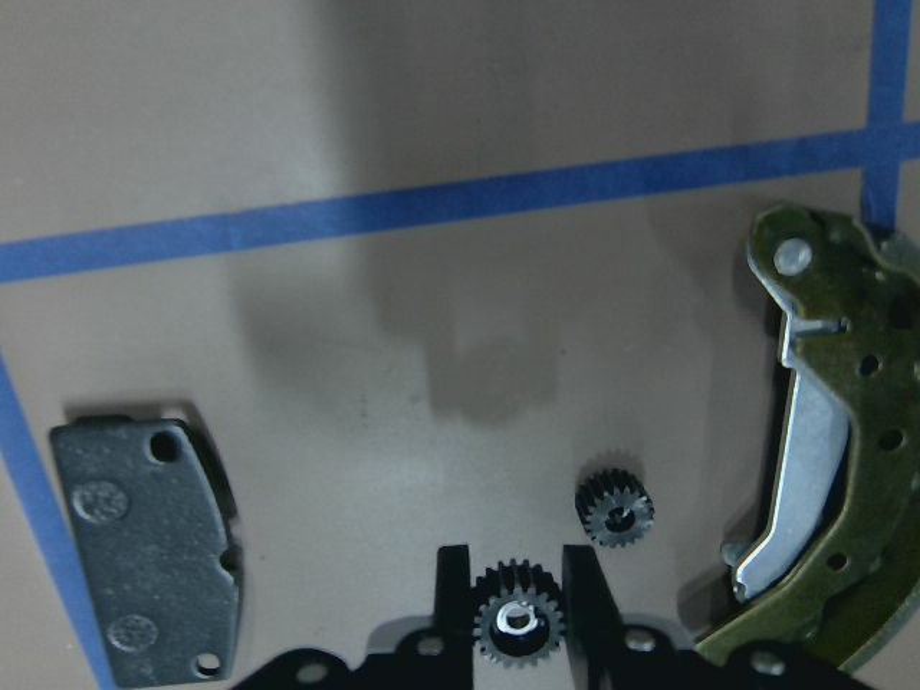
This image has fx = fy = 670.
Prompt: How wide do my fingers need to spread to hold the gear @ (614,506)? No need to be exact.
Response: 21 millimetres

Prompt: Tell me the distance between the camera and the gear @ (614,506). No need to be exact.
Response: 196 millimetres

